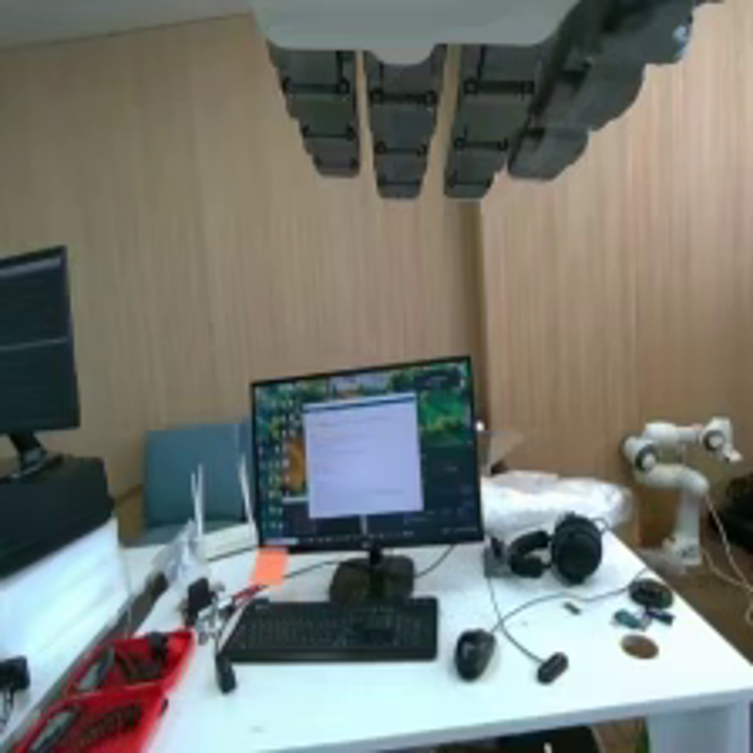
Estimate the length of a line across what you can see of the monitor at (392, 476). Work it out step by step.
Actual size ≈ 52.5 cm
Edge pixels: (258, 485), (476, 471)
Apparent size = √((476 − 258)² + (485 − 471)²) = 218 px
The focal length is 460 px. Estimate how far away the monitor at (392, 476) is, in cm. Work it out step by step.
Distance from the camera = focal length × actual size / apparent size = 460 × 52.5 / 218 = 110.8 cm
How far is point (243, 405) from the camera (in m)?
2.745
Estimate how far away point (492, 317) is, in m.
2.557
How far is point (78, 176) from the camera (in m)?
2.689
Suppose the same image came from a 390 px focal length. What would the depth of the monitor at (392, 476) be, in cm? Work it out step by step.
Distance from the camera = focal length × actual size / apparent size = 390 × 52.5 / 218 = 93.9 cm
